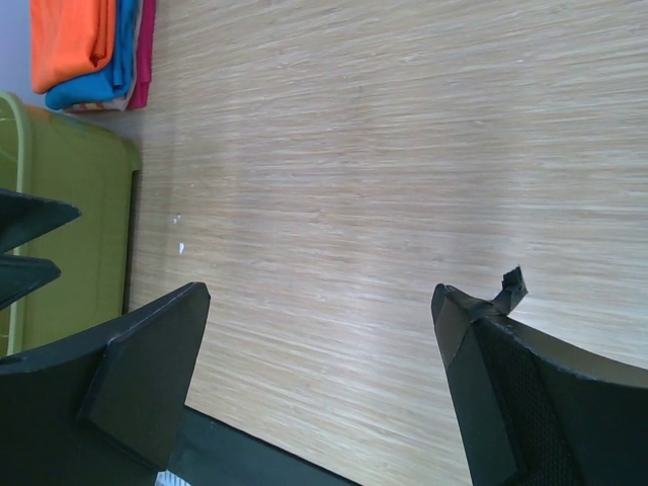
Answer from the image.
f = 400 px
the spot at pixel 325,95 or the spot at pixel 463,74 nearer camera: the spot at pixel 463,74
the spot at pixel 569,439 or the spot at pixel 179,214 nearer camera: the spot at pixel 569,439
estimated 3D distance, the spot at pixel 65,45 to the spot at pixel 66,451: 25.7 inches
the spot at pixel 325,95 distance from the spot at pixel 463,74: 5.8 inches
